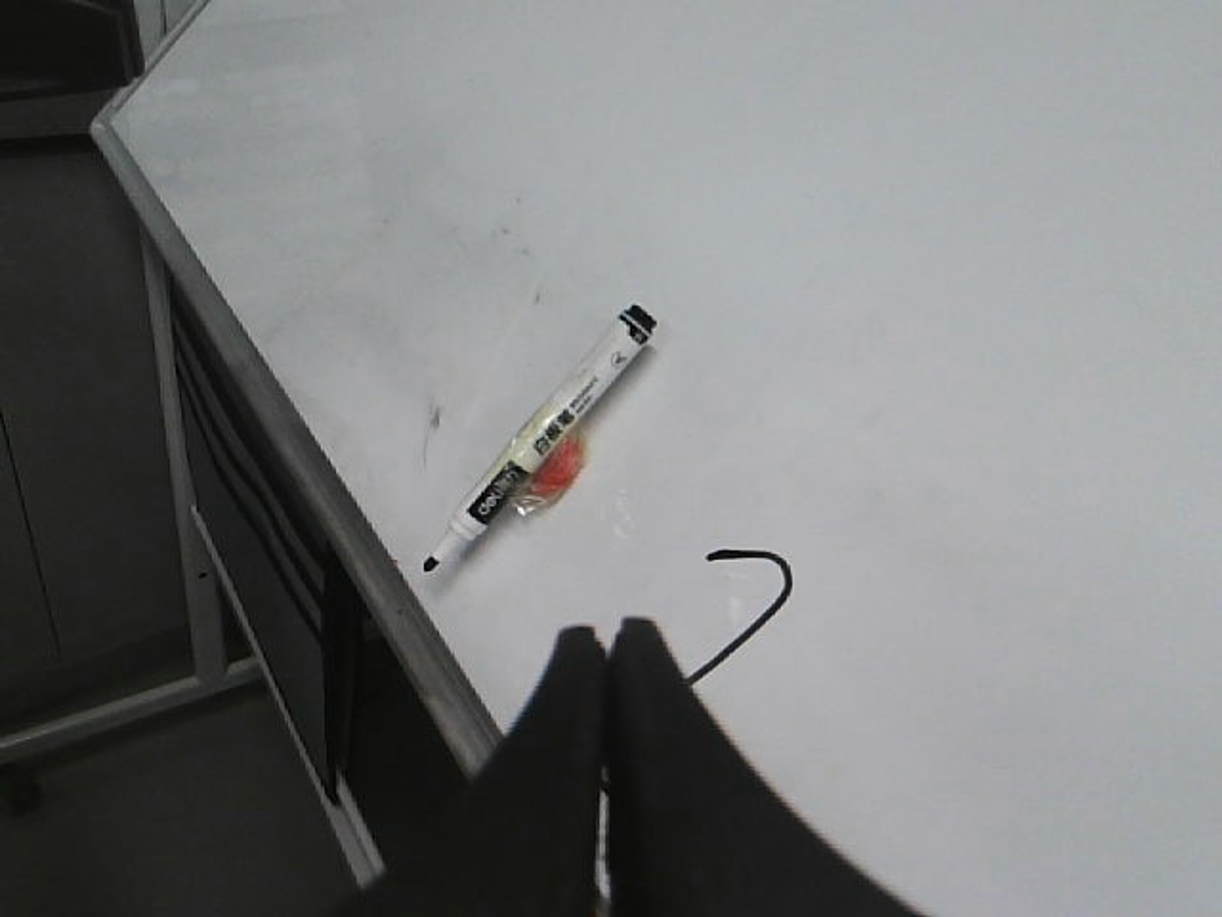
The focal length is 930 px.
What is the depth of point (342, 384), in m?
0.480
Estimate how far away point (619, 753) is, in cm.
9.0
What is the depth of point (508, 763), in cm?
8.1
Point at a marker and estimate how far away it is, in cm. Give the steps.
Pixel: (617, 348)
Edges: (424, 570), (647, 312)
Apparent span = √((647 − 424)² + (570 − 312)²) = 341 px
Real span ≈ 13.5 cm
Distance = focal length × real span / apparent span = 930 × 13.5 / 341 = 36.8 cm
